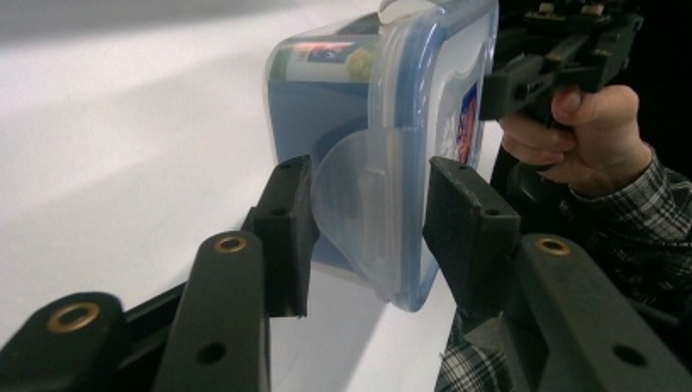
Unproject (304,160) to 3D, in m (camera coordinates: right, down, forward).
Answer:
(-0.013, -0.011, 0.119)

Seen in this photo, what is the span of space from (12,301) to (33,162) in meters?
0.052

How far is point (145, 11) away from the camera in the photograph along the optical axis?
21.1cm

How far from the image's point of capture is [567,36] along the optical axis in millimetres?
217

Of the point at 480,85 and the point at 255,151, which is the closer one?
the point at 480,85

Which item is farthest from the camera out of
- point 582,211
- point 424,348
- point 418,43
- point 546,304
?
point 582,211

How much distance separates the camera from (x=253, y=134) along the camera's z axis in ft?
0.705

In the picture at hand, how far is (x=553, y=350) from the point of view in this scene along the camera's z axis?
5.7 centimetres

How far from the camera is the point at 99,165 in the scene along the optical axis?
0.491 feet

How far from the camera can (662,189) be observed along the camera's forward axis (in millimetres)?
307

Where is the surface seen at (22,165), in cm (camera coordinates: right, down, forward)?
(-11.7, -1.1, 13.3)

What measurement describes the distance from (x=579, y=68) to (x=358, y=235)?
14.9cm

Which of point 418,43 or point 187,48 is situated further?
point 187,48

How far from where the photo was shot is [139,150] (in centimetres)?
16.5

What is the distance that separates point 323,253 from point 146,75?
131mm

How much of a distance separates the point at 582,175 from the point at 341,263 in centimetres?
24.2

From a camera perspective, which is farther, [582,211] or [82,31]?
[582,211]

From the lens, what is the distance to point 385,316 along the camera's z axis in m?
0.205

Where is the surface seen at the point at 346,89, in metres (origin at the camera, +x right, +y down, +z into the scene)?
(0.000, -0.034, 0.118)

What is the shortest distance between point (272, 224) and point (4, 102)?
0.443 ft

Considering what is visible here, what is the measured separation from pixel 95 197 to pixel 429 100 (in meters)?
0.130

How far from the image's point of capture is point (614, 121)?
235 mm

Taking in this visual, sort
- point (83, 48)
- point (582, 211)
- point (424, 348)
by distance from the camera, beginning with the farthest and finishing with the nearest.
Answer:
point (582, 211)
point (424, 348)
point (83, 48)
